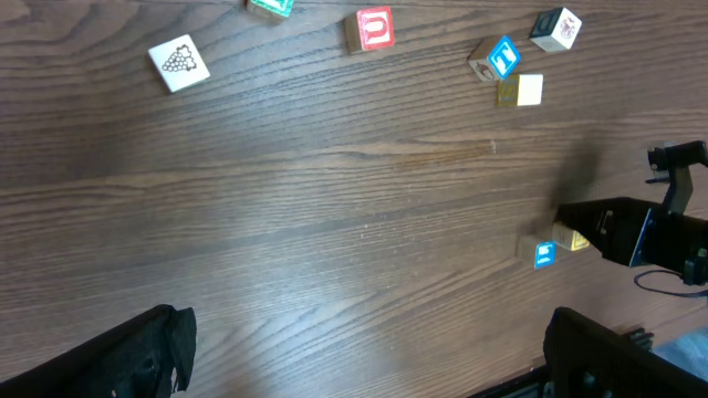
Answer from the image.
The estimated depth of point (x=263, y=165) from the camera is 31.8 centimeters.
Relative to the camera, point (x=419, y=67) sits at a depth of 34.6 centimeters.
Point (x=658, y=40) and point (x=413, y=355) sit about 50.7 centimeters from each other.
In the real scene, point (x=268, y=348) and point (x=283, y=70) are separated by 27.2 centimeters, point to point.
The z-distance from the camera to point (x=658, y=40) is 45.4 centimeters.
The estimated distance from point (x=103, y=54) to point (x=263, y=165) is 13.9 centimeters.
Looking through the camera, point (x=103, y=54) is about 25.6 centimeters away.
